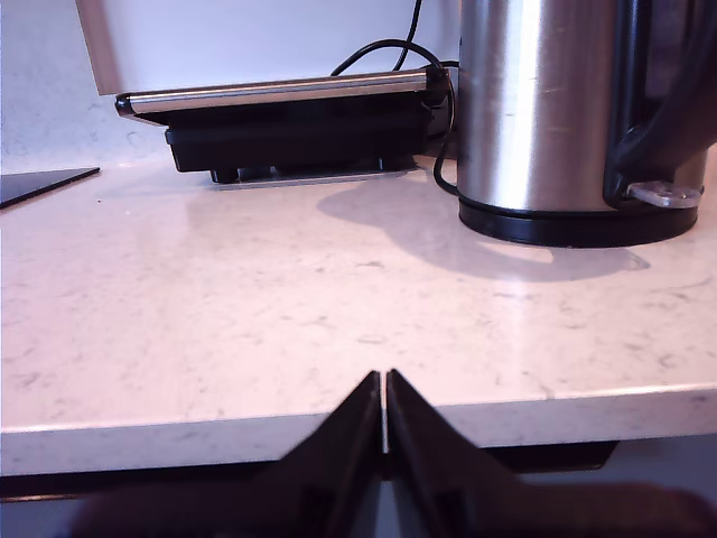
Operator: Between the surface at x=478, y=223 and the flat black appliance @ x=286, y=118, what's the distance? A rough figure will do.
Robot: Roughly 267mm.
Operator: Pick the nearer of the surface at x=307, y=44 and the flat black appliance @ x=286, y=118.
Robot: The flat black appliance @ x=286, y=118.
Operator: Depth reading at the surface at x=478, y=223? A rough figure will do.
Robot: Roughly 311mm.
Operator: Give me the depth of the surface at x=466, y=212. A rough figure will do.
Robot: Roughly 322mm.
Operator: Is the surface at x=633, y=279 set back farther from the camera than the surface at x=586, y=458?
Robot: Yep.
